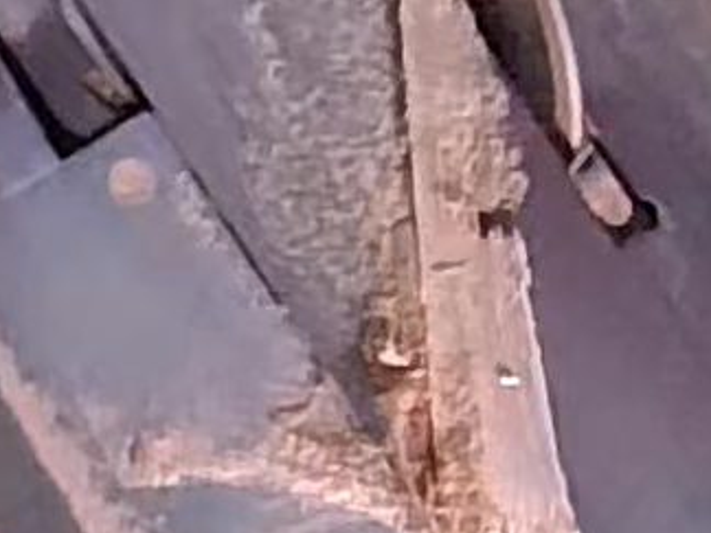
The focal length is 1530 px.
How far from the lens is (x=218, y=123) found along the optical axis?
447 mm

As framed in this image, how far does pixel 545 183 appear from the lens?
452 mm

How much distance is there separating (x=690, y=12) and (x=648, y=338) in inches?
3.91

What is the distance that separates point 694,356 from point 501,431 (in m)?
0.06

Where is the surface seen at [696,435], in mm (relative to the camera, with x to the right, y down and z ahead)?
(102, 50, 448)

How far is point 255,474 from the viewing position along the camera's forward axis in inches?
17.28

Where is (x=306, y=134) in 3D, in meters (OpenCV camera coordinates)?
(-0.014, -0.038, 0.450)

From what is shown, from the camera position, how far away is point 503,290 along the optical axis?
447 millimetres

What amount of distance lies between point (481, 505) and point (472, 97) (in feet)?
0.39

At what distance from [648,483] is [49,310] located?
7.07 inches

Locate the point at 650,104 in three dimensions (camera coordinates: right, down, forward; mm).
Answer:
(88, -48, 458)

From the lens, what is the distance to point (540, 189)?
452 mm

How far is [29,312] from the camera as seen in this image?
0.44 meters

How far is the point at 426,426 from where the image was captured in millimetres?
439

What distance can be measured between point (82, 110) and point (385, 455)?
132mm

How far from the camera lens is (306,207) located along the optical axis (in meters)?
0.45

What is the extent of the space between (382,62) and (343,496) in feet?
0.42

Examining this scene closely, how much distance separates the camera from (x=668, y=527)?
0.44 m
